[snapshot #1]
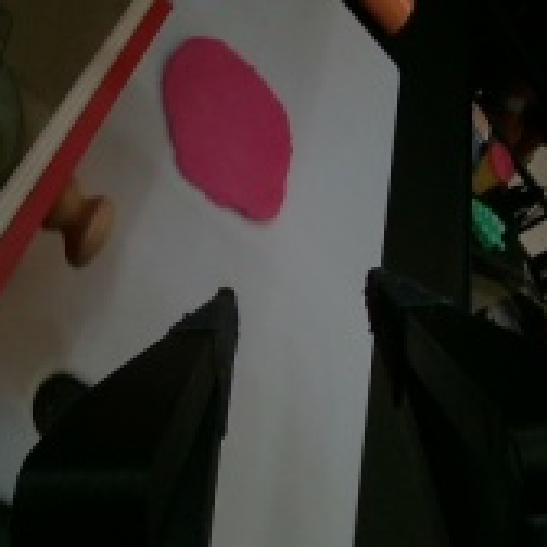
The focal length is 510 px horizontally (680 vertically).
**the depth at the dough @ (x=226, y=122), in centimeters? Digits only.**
28.6

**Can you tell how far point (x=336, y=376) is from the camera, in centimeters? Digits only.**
29.8

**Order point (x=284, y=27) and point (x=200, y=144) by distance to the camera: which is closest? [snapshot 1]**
point (x=200, y=144)

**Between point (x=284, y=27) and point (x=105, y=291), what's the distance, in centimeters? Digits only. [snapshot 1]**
19.4

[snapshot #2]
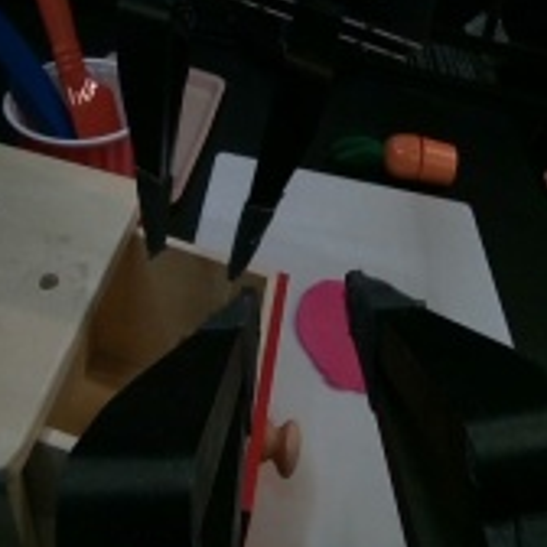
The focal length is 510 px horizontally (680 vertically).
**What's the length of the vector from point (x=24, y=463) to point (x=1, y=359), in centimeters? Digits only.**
3.2

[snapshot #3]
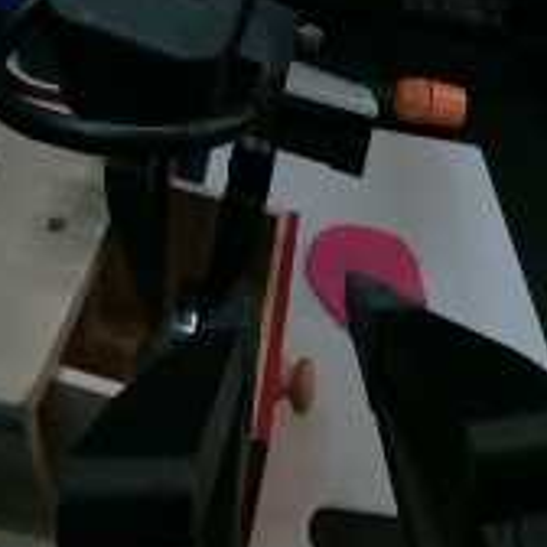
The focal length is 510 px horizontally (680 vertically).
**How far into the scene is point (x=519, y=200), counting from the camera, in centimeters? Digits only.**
44.8

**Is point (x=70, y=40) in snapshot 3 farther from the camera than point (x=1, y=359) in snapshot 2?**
no

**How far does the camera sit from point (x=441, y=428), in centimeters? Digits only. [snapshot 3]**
8.3

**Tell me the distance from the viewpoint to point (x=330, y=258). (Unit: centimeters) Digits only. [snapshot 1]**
31.7

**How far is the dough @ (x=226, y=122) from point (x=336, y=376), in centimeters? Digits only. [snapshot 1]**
12.7

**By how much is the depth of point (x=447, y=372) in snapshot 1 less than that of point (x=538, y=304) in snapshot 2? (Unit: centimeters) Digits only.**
33.3

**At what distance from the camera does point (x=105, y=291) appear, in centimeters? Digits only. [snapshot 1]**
22.5

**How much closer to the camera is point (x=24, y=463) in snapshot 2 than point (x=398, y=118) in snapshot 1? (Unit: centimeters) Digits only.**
20.3

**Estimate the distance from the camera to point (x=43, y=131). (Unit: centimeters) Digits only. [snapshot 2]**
32.5

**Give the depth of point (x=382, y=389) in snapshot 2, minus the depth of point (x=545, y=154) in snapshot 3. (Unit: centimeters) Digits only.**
-37.7

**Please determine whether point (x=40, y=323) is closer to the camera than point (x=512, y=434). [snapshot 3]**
no

